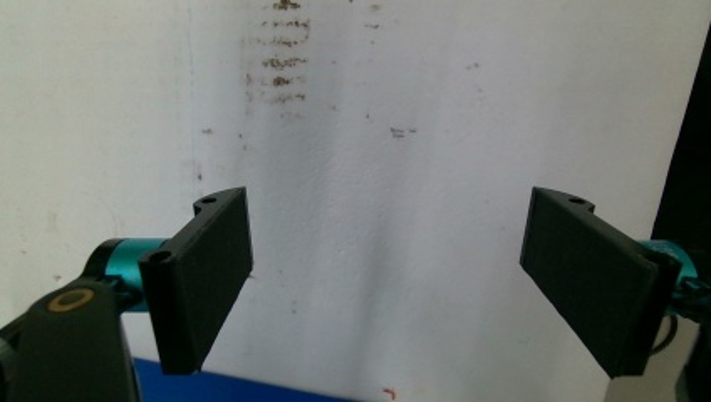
(1) depth of the spot at pixel [252, 203] relative to the spot at pixel [67, 320], how much more
[cm]
Solution: 19.3
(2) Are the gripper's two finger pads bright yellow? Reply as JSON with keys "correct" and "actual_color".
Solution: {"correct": false, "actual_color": "black"}
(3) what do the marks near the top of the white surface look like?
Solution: They're dark brownish smudges stacked in short, roughly horizontal rows.
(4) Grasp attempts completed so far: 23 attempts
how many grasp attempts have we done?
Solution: 23 grasp attempts have been completed so far.
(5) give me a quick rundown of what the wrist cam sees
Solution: An open two-finger gripper is in front of a pale, scuffed surface that fills most of the view. There's a strip of blue along the bottom left and a dark area at the right edge. Nothing is held between the fingers.
